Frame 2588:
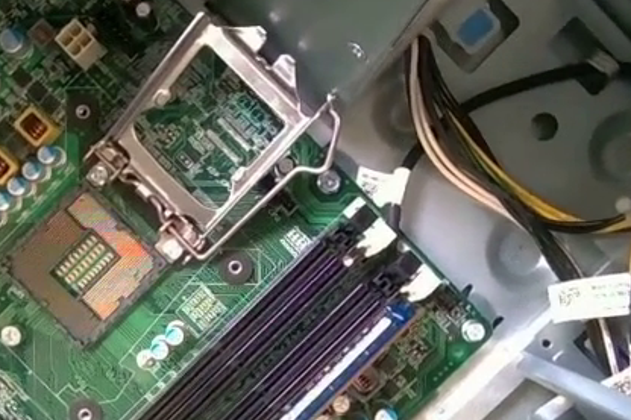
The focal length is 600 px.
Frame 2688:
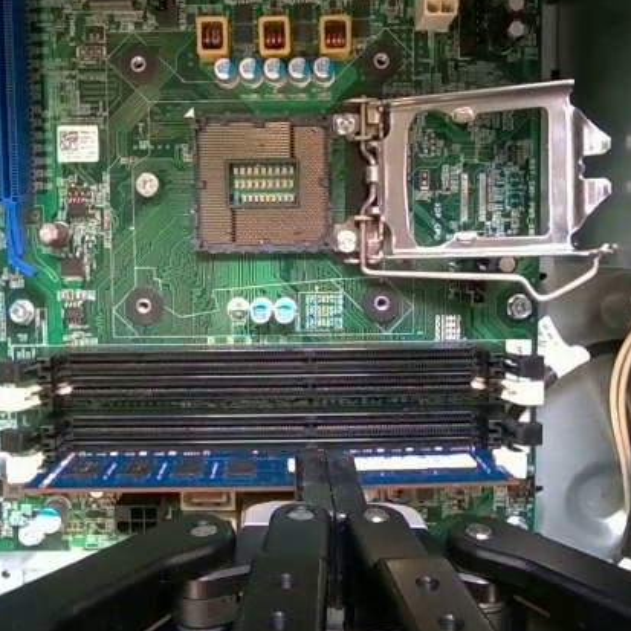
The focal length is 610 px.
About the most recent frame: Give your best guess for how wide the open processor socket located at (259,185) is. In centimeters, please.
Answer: ~4.0 centimeters
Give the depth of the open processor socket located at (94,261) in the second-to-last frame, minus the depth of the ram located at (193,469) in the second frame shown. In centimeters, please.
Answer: 3.9 centimeters
